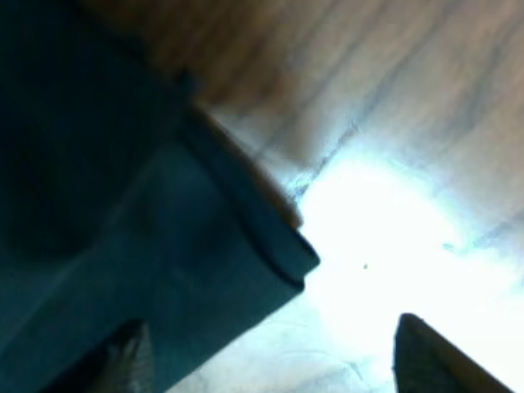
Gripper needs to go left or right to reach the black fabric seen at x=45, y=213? Left
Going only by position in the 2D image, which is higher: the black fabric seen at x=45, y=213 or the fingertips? The black fabric seen at x=45, y=213
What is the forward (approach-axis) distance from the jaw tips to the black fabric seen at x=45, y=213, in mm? 31 mm
